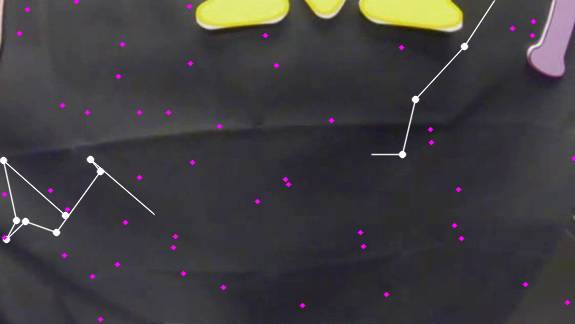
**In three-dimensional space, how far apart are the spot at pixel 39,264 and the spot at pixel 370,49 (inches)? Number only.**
32

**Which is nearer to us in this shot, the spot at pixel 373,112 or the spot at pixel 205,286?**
spot at pixel 373,112

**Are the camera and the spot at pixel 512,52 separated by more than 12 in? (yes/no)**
yes

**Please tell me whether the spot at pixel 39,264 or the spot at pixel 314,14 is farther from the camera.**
spot at pixel 39,264

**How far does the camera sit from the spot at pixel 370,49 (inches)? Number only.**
17

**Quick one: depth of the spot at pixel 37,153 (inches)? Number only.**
18

